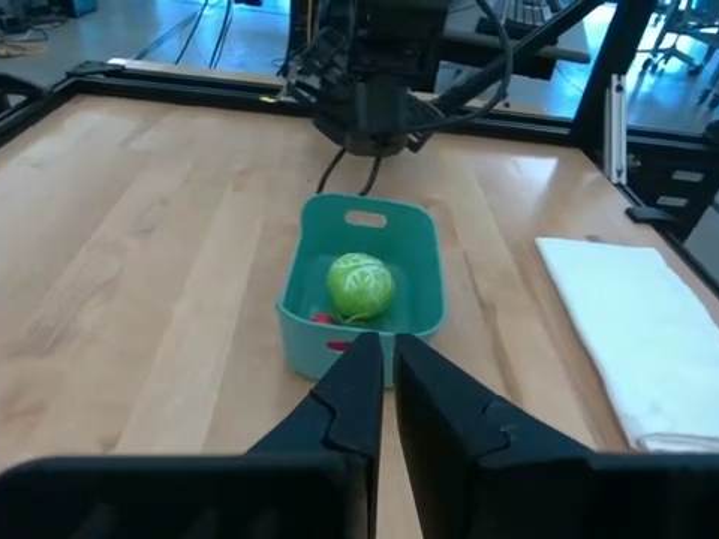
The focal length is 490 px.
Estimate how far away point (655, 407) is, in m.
0.305
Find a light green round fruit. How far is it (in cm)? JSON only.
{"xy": [361, 285], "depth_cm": 33.0}
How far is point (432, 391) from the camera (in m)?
0.077
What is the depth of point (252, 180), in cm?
51.2
